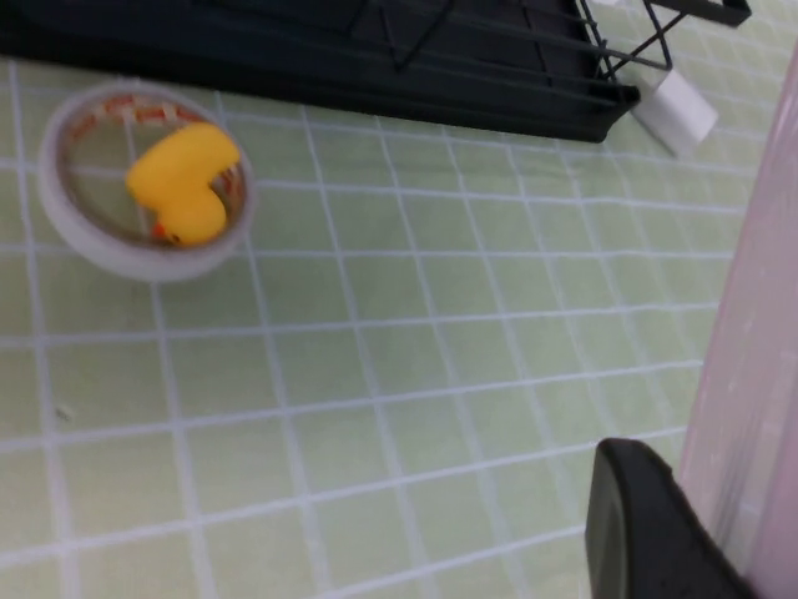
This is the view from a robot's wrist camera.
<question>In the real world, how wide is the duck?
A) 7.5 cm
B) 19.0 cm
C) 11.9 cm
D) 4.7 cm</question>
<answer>D) 4.7 cm</answer>
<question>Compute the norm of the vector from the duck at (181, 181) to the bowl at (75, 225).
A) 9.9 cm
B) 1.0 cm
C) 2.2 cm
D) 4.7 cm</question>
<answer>D) 4.7 cm</answer>
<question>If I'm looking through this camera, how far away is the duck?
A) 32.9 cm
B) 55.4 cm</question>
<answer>A) 32.9 cm</answer>
